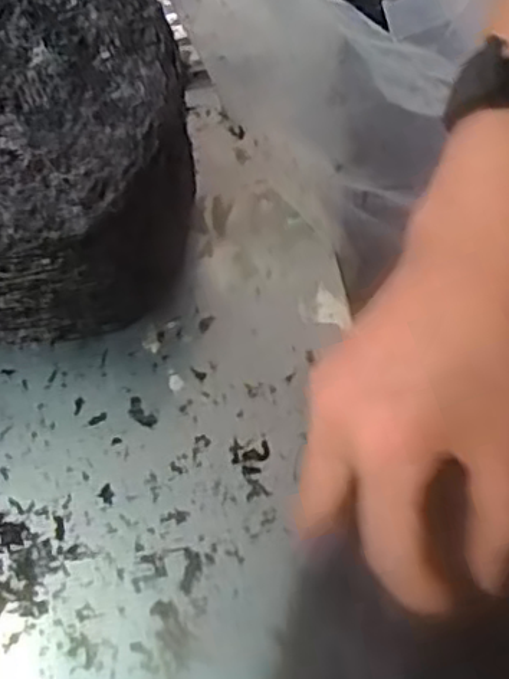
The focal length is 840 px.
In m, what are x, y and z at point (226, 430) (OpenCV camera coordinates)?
(-0.018, 0.056, 0.522)

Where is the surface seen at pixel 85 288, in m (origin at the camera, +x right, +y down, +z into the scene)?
(-0.095, -0.029, 0.464)

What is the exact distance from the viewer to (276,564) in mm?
491

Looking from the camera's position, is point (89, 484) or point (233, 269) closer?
point (89, 484)

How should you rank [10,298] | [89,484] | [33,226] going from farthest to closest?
[89,484], [10,298], [33,226]

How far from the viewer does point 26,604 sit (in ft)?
1.592

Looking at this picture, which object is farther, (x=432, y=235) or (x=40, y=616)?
(x=40, y=616)

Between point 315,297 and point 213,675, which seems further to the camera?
point 315,297

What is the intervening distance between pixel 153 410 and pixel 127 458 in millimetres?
33

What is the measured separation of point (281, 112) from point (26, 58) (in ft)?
0.543

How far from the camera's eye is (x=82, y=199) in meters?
0.397

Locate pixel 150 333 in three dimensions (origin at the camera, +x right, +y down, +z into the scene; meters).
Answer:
(-0.069, -0.005, 0.547)

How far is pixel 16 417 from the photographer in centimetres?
52.3

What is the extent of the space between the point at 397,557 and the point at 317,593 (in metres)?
0.031

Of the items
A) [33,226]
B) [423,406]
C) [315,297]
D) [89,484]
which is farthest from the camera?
[315,297]

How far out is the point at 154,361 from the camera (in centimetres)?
53.9

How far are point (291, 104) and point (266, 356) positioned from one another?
0.160 metres

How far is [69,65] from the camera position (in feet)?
1.351

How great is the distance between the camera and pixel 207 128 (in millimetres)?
619

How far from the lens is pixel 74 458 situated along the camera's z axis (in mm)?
514

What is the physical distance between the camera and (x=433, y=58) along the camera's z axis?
1.339 feet

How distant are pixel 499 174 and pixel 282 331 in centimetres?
26.4

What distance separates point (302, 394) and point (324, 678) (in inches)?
9.86
